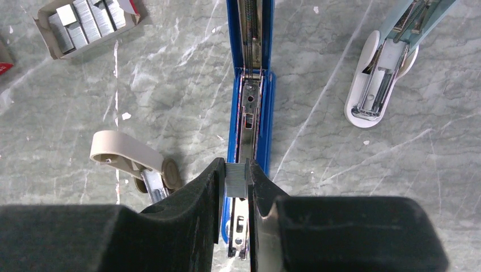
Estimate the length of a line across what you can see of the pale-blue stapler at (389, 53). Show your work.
Physical size ≈ 3.5 cm
Opposite edges: (367, 39), (411, 67)
Size in pixels = √((411 − 367)² + (67 − 39)²) = 52 px
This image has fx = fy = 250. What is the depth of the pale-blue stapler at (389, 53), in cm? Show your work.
Distance = focal length × physical size / size in pixels = 250 × 3.5 / 52 = 16.8 cm
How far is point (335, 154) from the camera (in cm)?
19.7
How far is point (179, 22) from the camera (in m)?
0.197
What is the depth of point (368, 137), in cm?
19.1
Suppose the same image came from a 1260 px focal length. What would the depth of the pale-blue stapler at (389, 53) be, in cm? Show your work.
Distance = focal length × physical size / size in pixels = 1260 × 3.5 / 52 = 84.8 cm
